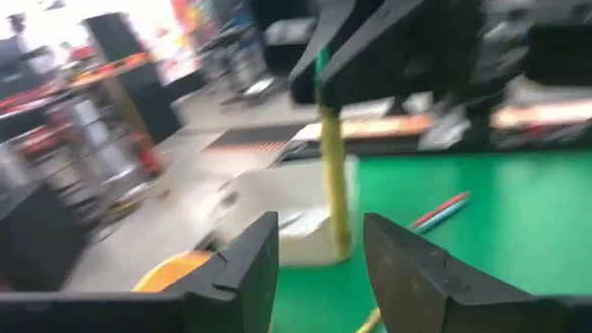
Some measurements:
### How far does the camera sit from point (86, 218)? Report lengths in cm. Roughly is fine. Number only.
259

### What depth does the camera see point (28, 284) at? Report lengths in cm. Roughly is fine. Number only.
189

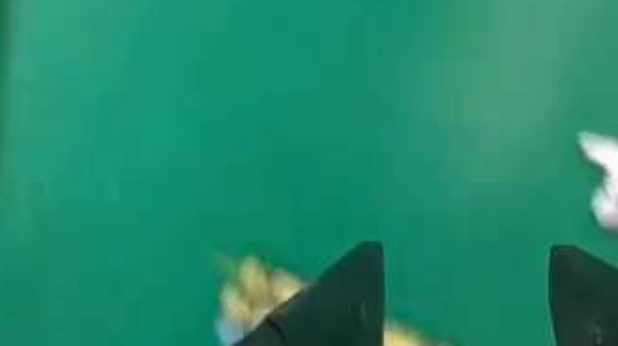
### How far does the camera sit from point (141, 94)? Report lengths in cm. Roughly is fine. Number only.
22

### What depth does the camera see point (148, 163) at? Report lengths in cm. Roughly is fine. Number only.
22

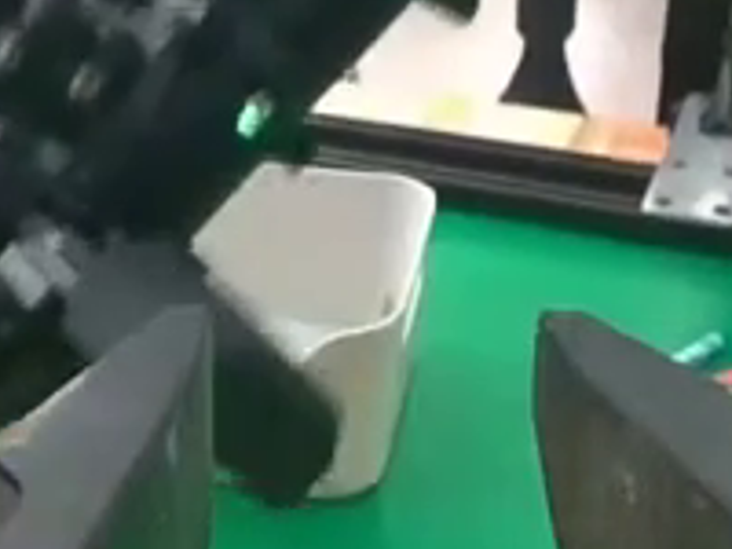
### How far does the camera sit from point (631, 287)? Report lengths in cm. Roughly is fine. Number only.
62

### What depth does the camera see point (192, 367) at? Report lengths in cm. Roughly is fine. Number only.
9

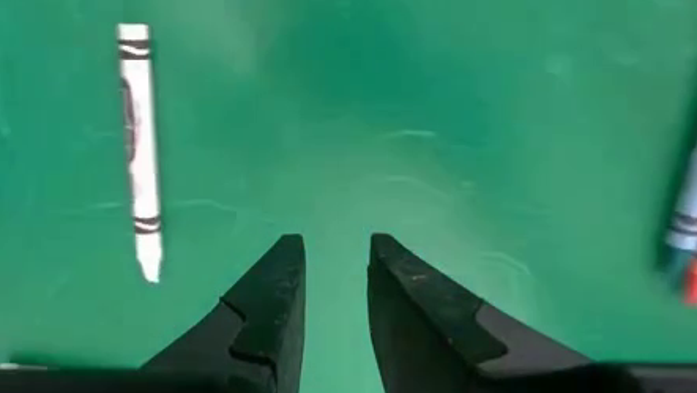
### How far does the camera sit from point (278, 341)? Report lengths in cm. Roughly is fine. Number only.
6

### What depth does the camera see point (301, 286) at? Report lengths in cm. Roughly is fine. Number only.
9

